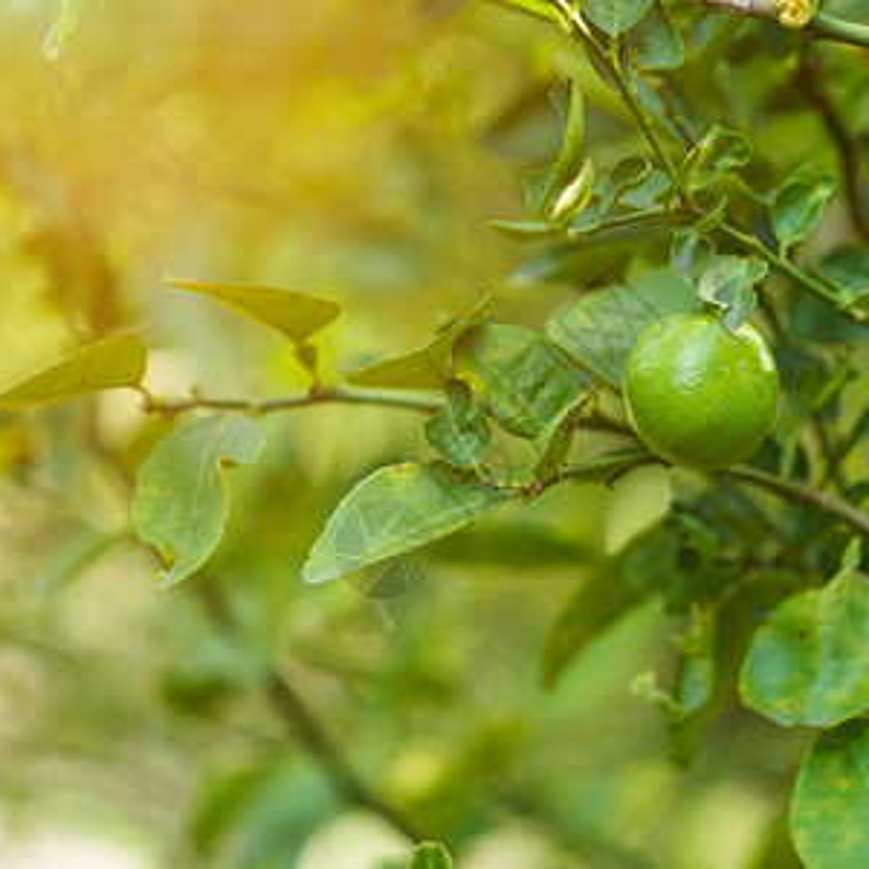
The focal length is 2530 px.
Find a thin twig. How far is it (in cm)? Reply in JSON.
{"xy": [844, 146], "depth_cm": 80.9}
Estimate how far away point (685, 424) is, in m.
0.646
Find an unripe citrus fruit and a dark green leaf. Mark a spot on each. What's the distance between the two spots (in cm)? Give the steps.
Unripe citrus fruit: at (702, 389), depth ≈ 64.2 cm
Dark green leaf: at (398, 517), depth ≈ 66.2 cm
Offset in the image plane ≈ 8.5 cm
Depth offset = 66.2 − 64.2 = 2.0 cm
Distance = √(offset in the image plane² + depth offset²) = √(8.5² + 2.0²) = 8.7 cm
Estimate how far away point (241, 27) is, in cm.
105.6
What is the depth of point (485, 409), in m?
0.694
